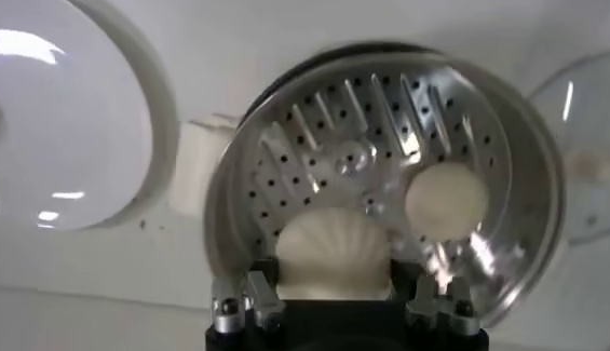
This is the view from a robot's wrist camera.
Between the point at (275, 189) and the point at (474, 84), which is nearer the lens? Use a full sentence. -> Of the point at (474, 84) and the point at (275, 189), the shallower in depth is the point at (474, 84).
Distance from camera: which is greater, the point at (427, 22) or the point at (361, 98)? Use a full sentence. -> Given the point at (427, 22) and the point at (361, 98), the farther one from the lens is the point at (427, 22).
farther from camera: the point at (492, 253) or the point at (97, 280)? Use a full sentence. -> From the camera's viewpoint, the farther of the point at (492, 253) and the point at (97, 280) is the point at (97, 280).
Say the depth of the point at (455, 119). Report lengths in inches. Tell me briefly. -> The scene depth at the point at (455, 119) is 12.9 in.
